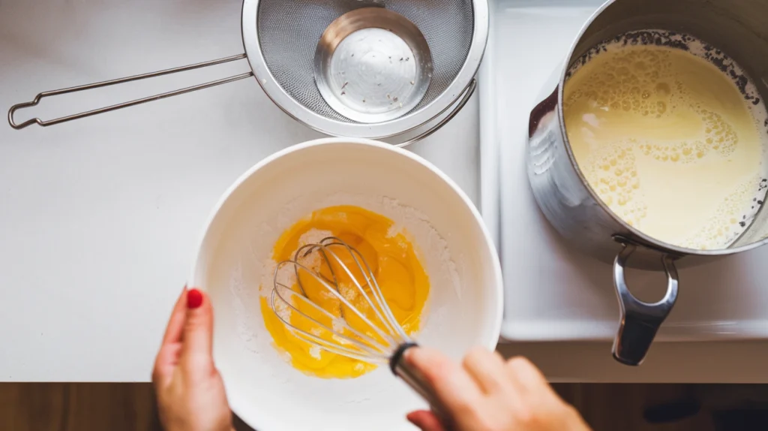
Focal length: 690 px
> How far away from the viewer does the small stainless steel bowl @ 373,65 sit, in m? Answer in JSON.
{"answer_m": 0.601}
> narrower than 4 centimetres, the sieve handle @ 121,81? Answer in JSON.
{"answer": true}
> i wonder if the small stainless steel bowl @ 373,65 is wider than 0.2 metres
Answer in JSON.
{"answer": false}
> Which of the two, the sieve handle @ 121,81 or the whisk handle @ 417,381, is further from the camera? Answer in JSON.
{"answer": "sieve handle"}
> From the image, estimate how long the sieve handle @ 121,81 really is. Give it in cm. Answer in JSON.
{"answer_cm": 19.9}
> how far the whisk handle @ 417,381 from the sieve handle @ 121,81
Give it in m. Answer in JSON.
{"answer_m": 0.324}
